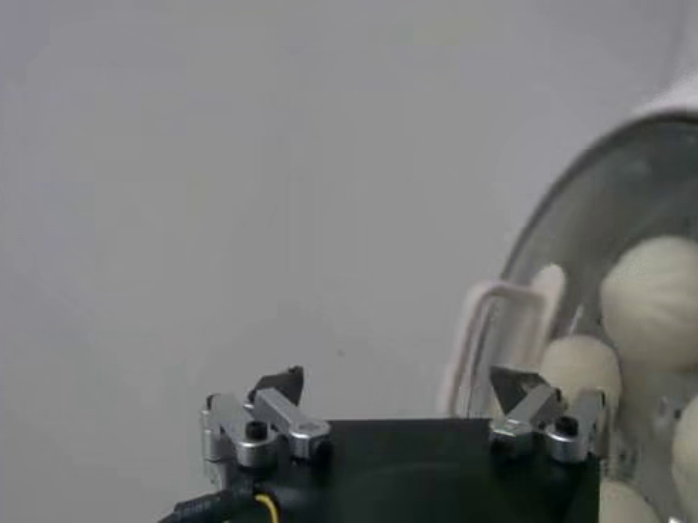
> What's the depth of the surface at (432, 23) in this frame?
57.3 cm from the camera.
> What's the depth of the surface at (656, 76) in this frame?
58.7 cm from the camera.
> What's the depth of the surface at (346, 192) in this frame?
56.9 cm from the camera.
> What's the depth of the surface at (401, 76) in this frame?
57.2 cm from the camera.
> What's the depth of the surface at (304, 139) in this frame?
56.8 cm from the camera.
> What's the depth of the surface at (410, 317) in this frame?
57.1 cm from the camera.
